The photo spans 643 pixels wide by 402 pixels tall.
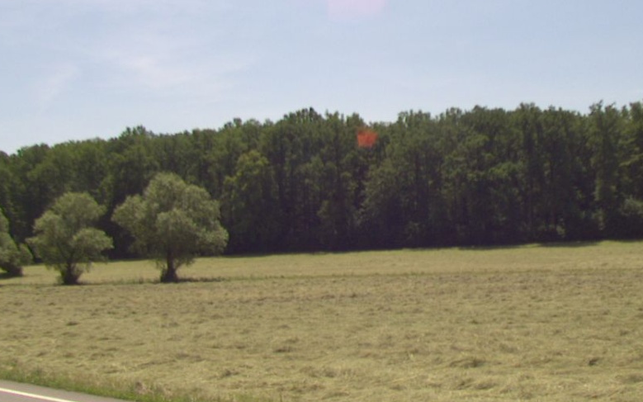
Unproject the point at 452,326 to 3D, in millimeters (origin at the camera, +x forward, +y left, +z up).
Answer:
(32278, -5272, -4865)

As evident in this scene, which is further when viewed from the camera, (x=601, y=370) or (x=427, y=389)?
(x=601, y=370)

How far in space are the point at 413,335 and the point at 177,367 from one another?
9.50m

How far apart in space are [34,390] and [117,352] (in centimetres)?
1793

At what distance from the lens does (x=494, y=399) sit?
621 inches

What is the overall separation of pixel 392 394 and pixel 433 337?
10545 millimetres

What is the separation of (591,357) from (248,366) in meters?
9.60

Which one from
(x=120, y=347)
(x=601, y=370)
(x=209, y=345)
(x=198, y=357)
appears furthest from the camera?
(x=120, y=347)

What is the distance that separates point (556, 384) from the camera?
16.4 m

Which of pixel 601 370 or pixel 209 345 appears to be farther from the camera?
pixel 209 345

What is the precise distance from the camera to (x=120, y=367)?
25.3m

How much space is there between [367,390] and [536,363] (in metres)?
4.63

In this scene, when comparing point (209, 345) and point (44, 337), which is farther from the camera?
point (44, 337)

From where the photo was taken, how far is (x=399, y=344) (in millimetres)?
27217

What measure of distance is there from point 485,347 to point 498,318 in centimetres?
1239

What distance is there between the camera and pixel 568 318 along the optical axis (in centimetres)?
3291

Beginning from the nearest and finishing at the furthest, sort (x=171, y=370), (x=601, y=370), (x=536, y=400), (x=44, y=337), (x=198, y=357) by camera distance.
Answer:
(x=536, y=400), (x=601, y=370), (x=171, y=370), (x=198, y=357), (x=44, y=337)

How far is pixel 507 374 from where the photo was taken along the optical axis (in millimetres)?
18846

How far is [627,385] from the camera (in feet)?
53.6

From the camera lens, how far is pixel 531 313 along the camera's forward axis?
37782mm

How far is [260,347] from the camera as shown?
28539 millimetres

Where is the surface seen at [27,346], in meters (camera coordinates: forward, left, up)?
(35.74, 12.52, -6.10)

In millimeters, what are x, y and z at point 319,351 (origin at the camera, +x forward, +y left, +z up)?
(26758, 30, -4783)
